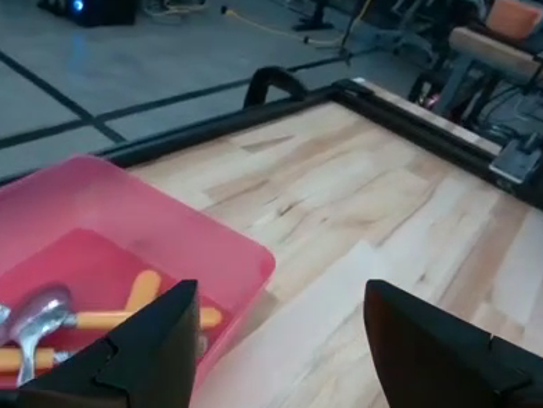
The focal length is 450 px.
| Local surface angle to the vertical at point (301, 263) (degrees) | 90° |
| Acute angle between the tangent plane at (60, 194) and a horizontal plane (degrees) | 87° |
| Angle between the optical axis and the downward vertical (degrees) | 56° |
